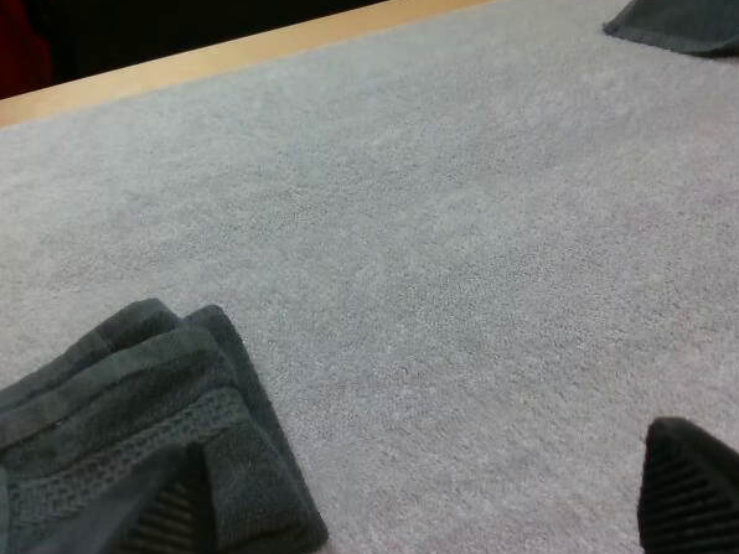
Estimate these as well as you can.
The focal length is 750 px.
How far apart, point to point, are the spot at [558, 9] and the spot at [563, 488], in centimeters? Tell me briefly.
Answer: A string stretched from the spot at [558, 9] to the spot at [563, 488] would measure 46.7 centimetres.
what's the real distance the spot at [391, 265] to the spot at [91, 125]
Use centimeters. Tell me briefly.
Answer: As the crow flies, the spot at [391, 265] to the spot at [91, 125] is 31.5 centimetres.
If I drew a straight line from the spot at [213, 190] to the spot at [252, 229], how long would it be, in centimeters? Tell me briefly.
Answer: The straight-line distance between the spot at [213, 190] and the spot at [252, 229] is 5.9 centimetres.
Report the depth difference of the spot at [213, 190] with respect to the spot at [391, 265]. Use centimeters. Tell me briefly.
Answer: The extra depth of the spot at [213, 190] over the spot at [391, 265] is 8.2 centimetres.
does the spot at [252, 229] sit further than 30 centimetres away from the lens
Return a boolean.
Answer: true
I need to know: is the spot at [563, 488] nearer the camera than the spot at [706, 86] is? Return a boolean.
Answer: true
Check whether the distance from the camera to the spot at [91, 125] exceeds 46 centimetres. Return a boolean.
Answer: true
